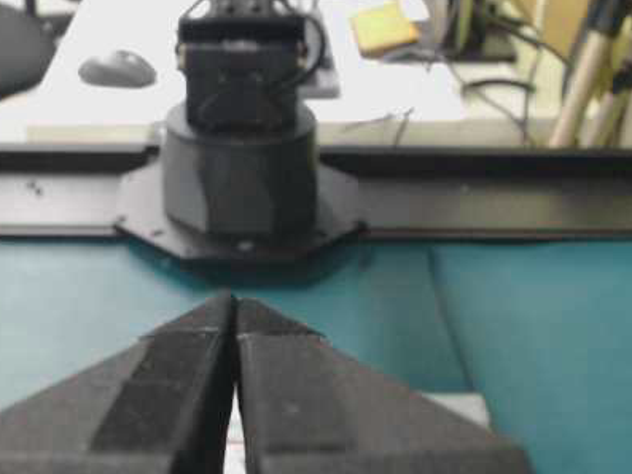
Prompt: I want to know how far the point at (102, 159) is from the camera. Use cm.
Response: Approximately 89.2 cm

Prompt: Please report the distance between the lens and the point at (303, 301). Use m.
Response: Approximately 0.724 m

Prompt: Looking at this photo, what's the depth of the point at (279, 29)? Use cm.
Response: Approximately 67.9 cm

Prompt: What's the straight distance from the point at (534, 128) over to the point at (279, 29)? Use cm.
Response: Approximately 60.4 cm

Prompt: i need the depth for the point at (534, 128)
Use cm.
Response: Approximately 121.7 cm

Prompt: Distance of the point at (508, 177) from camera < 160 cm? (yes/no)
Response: Yes

